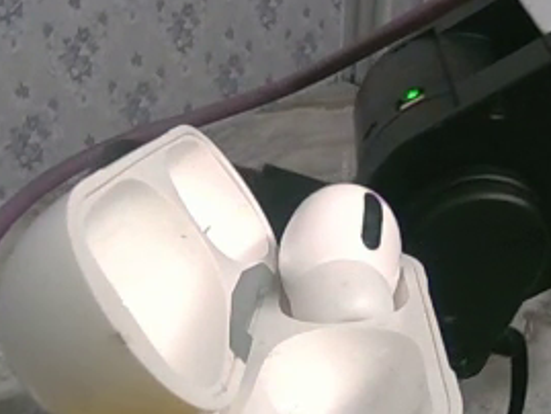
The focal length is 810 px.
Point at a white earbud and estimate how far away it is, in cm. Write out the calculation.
Location: (341, 249)
Edges: (279, 253), (400, 253)
Size in pixels = 400 - 279 = 121 px
True size: about 1.4 cm
Distance from the camera = focal length * true size / size in pixels = 810 * 1.4 / 121 = 9.4 cm
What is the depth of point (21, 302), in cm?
7.9
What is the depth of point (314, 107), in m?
0.87
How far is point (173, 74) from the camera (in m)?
0.79
